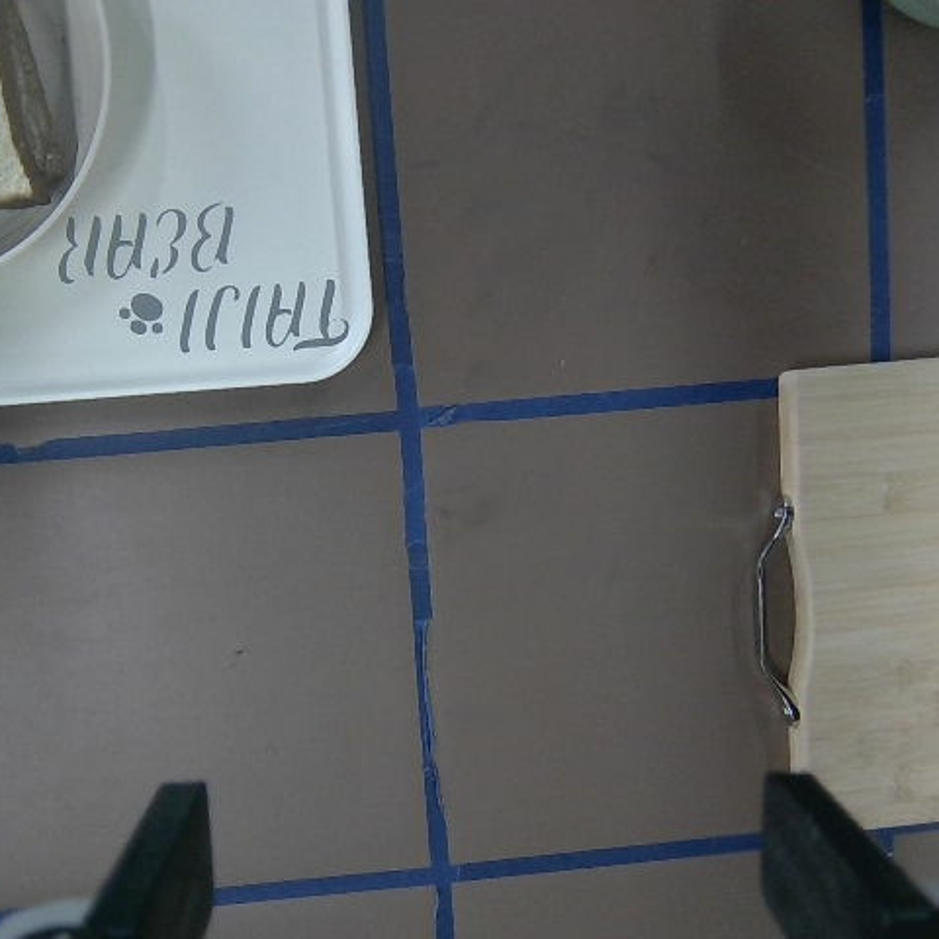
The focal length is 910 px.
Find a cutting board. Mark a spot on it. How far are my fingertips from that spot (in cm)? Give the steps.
Where the fingertips would meet: pixel (479, 797), depth ≈ 16.0 cm
Cutting board: pixel (906, 454), depth ≈ 44.5 cm
Forward = object depth − fingertip depth = 44.5 − 16.0 = 28.5 cm
Right of the fingertips ≈ 23.0 cm
Down from the fingertips ≈ -6.5 cm
Straight-line distance = √(forward² + right² + down²) = √(28.5² + 23.0² + (-6.5)²) = 37.2 cm
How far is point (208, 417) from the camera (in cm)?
44.0
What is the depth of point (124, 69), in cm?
41.8
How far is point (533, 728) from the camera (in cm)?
46.8
